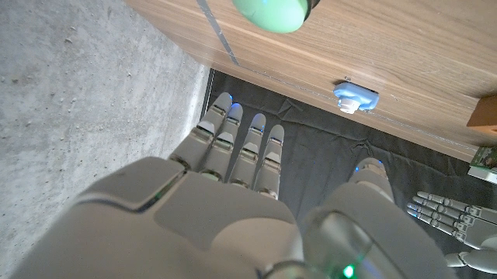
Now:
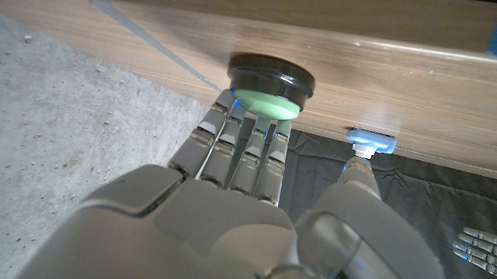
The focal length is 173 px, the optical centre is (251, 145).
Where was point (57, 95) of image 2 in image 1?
out of view
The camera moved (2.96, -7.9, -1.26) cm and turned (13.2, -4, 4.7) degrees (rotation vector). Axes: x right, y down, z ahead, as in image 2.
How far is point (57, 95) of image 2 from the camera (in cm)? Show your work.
In image 1: out of view, so can't triangulate
Depth: about 28.7 cm
